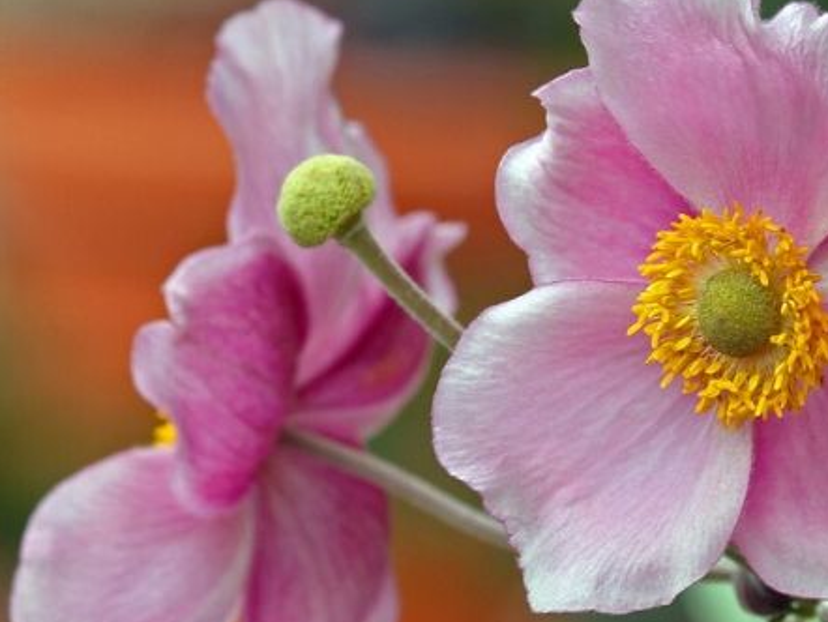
Depth estimate for the out-of-focus flower at (225, 448), please.
A. 0.36 metres B. 0.22 metres
A
Tell me if the yellow stamen ring is nearer to the camera than 0.26 metres.
A. Yes B. No
B
camera to point (295, 510) distance pls
A. 0.37 metres B. 0.18 metres
A
